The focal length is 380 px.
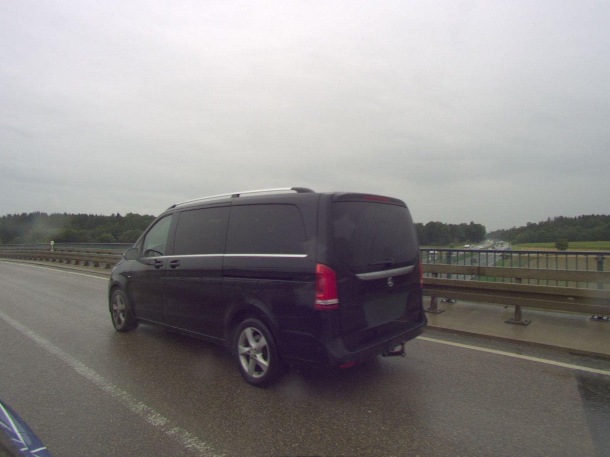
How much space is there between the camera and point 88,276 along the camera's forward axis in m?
13.1

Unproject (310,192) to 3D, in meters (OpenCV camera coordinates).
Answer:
(0.05, -0.29, 3.20)

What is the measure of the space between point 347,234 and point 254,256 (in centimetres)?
108

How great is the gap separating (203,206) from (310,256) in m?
1.81

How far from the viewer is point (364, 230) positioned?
108 inches

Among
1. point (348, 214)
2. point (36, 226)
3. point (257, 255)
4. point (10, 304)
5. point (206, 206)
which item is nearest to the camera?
point (348, 214)

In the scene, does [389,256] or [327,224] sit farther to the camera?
[327,224]

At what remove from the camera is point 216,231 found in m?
3.89

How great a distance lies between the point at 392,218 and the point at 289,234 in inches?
37.0

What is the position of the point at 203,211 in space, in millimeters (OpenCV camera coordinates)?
(-1156, -189, 4347)

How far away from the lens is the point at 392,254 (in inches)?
104

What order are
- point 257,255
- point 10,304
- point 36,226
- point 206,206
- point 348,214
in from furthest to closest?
1. point 36,226
2. point 10,304
3. point 206,206
4. point 257,255
5. point 348,214

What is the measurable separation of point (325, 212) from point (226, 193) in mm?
1654

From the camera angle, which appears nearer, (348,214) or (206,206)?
(348,214)

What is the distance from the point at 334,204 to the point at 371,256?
0.50 metres

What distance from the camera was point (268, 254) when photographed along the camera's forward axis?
3526 mm

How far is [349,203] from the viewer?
295cm

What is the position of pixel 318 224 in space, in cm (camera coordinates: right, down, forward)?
(11, -3, 306)

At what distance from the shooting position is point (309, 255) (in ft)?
10.3

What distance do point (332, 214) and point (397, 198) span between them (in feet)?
1.71

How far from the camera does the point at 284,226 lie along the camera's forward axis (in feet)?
10.2

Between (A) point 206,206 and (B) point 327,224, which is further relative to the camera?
(A) point 206,206

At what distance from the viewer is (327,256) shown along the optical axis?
302 centimetres
